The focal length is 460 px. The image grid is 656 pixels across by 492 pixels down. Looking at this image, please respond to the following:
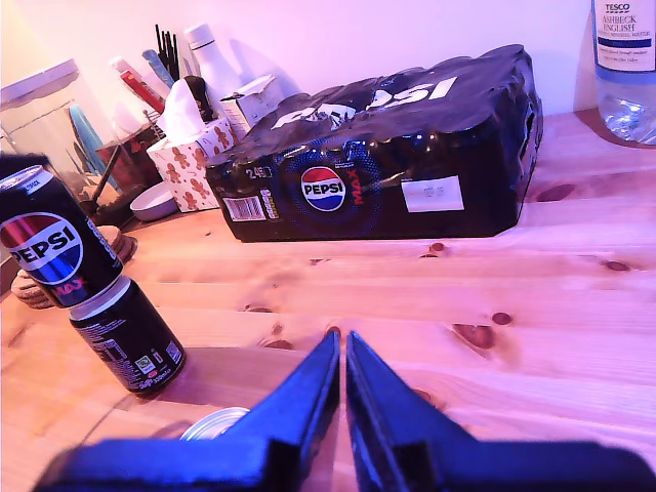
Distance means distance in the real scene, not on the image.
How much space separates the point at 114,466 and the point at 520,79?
0.562 m

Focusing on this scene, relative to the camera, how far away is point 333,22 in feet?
2.320

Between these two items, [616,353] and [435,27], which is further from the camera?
[435,27]

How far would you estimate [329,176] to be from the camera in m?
0.529

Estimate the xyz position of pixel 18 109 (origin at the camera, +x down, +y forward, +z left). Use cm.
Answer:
(-24.7, 82.2, 56.0)

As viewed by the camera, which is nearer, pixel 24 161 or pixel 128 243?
pixel 24 161

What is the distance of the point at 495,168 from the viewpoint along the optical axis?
0.449 m

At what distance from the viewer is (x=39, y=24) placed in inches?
37.76

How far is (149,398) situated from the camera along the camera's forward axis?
45.8 cm

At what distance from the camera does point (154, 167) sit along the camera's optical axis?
96.8cm

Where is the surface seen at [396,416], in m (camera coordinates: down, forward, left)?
(0.031, 0.085, -0.011)

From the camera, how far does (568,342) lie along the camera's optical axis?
34.6cm

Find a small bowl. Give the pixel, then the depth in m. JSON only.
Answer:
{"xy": [155, 201], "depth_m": 0.891}

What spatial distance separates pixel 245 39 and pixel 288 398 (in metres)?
0.811

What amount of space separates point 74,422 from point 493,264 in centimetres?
44.2

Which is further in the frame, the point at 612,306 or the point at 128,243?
the point at 128,243

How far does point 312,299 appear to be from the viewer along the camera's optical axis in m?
0.497

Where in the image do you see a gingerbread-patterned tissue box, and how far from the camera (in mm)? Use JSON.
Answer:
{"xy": [190, 154], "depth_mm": 750}

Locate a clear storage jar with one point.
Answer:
[46, 127]

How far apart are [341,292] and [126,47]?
73.1 centimetres
